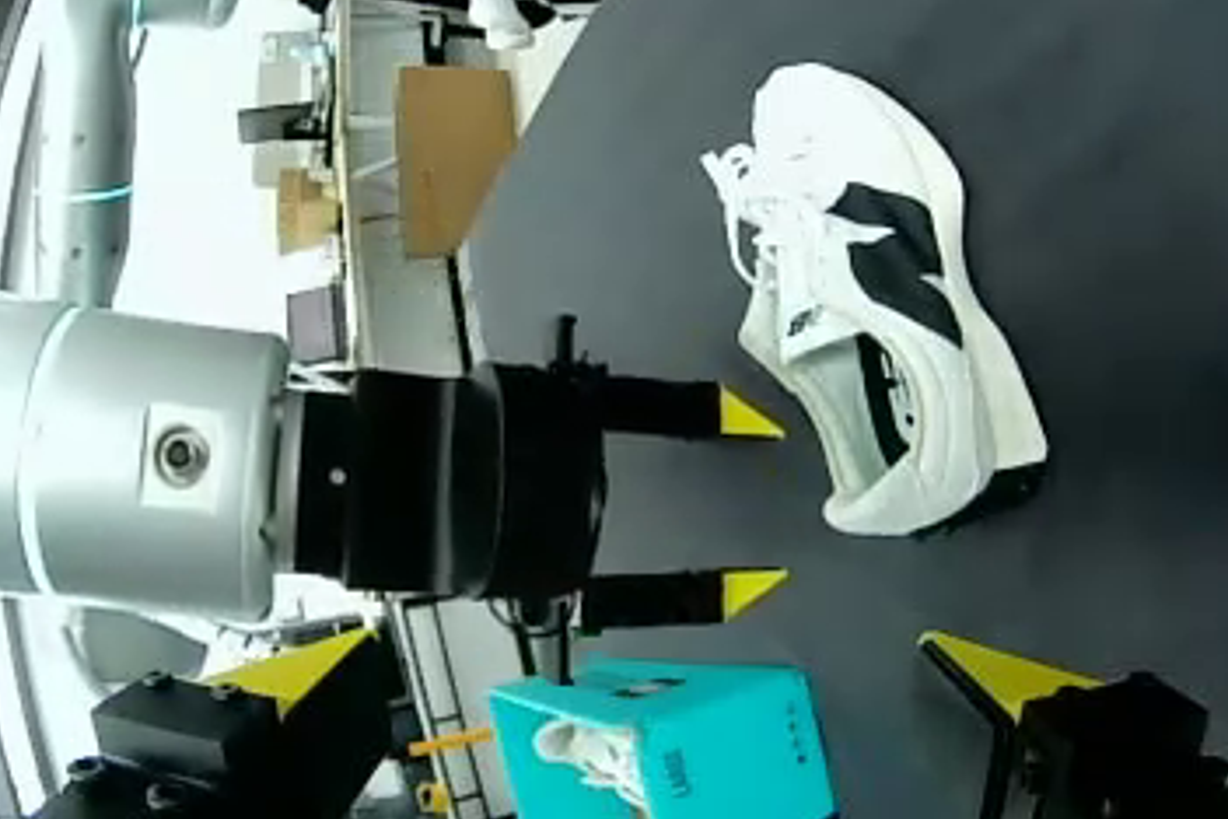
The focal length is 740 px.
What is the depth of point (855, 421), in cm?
39.8
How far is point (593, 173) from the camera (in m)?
0.77
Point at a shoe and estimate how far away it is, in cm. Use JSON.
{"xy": [862, 316], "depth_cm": 34.1}
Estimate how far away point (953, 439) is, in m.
0.33
